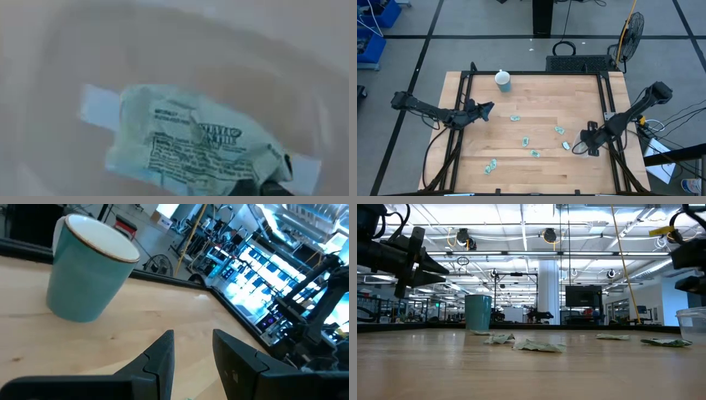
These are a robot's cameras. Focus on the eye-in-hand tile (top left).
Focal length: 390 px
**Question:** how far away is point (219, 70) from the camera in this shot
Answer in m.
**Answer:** 0.120

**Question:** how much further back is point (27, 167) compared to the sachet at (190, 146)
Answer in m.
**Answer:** 0.022

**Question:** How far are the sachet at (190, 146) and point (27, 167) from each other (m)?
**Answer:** 0.057

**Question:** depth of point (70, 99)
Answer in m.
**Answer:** 0.128

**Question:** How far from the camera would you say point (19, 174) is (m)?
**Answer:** 0.131

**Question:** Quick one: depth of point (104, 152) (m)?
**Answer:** 0.125

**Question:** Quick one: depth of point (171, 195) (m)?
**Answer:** 0.123

